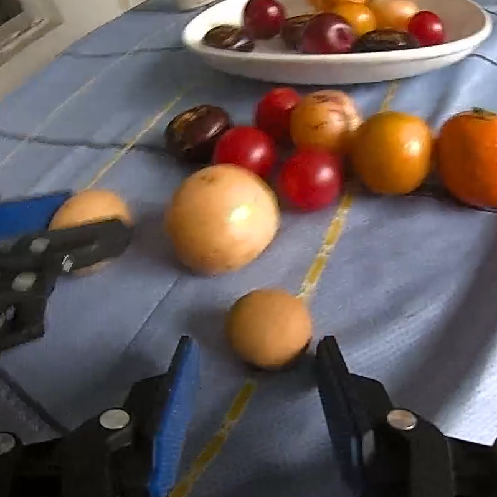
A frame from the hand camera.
The breadth of the pale yellow round fruit seen at (221, 218) is about 4.5 centimeters.
The pale yellow round fruit seen at (221, 218) and the white bowl seen at (466, 21) are 27.6 centimeters apart.
The camera sees the white bowl at a depth of 23.8 centimeters.
